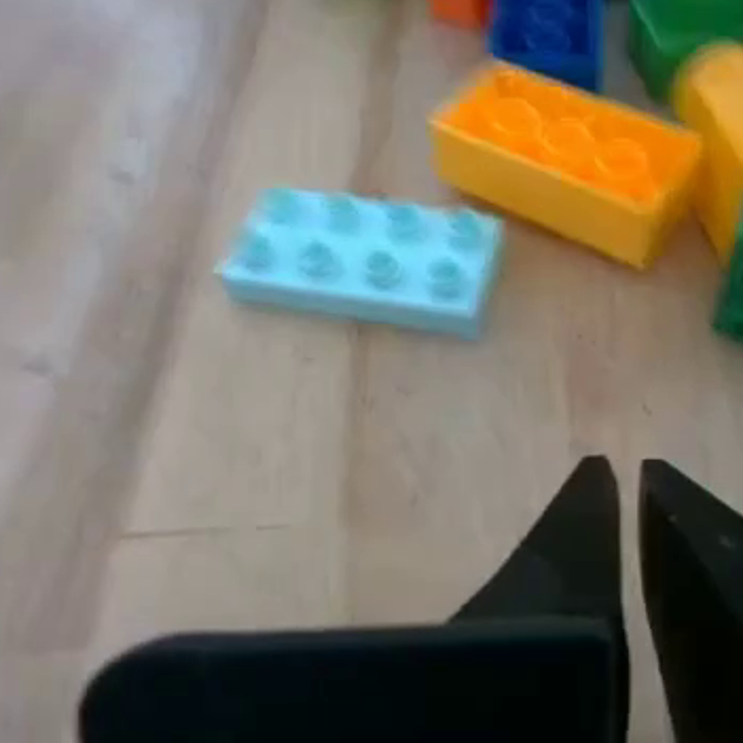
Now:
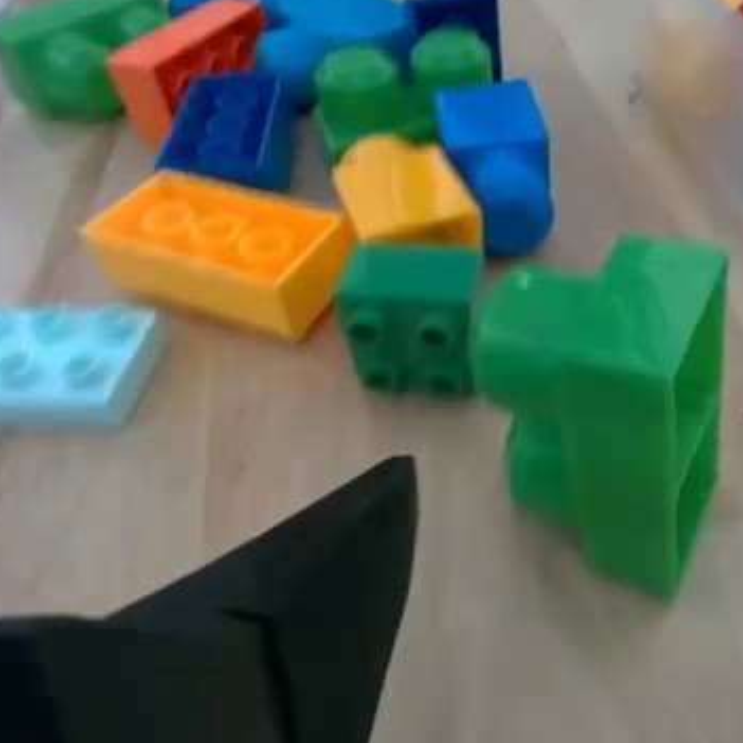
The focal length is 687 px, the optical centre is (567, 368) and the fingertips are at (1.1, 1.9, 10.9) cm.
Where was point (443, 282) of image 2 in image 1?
out of view
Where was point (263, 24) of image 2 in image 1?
out of view
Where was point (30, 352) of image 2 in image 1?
[391, 252]
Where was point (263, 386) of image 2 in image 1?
[604, 312]
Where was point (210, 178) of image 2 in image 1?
[550, 77]
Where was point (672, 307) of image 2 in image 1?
out of view
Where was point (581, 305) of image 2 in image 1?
out of view
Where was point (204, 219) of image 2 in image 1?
[552, 123]
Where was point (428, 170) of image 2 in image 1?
out of view
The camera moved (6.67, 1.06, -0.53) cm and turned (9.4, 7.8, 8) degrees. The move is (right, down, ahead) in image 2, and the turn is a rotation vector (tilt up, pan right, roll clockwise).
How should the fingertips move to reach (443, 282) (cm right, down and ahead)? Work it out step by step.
In image 1: out of view, so can't triangulate
Depth by eye ≈ 16.1 cm
Right of the camera = (x − centre x) × depth / focal length = (443 − 567) × 16.1 / 687 = -2.9 cm
Down from the camera = (y − centre y) × depth / focal length = (282 − 368) × 16.1 / 687 = -2.0 cm
From the fingertips = (right, down, depth) − fingertips = (-2.9, -2.0, 16.1) − (1.1, 1.9, 10.9) = (-4.0, -3.9, 5.2) cm
Would closing now pinch that exact spot? no
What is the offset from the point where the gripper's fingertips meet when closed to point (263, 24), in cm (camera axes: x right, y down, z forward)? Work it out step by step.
In image 1: out of view, so can't triangulate
Depth by eye ≈ 25.9 cm
Right of the camera ≈ -11.6 cm
Down from the camera ≈ -13.2 cm
From the fingertips = (right, down, depth) − fingertips = (-11.6, -13.2, 25.9) − (1.1, 1.9, 10.9) = (-12.7, -15.1, 15.0) cm
Would closing now pinch that exact spot? no
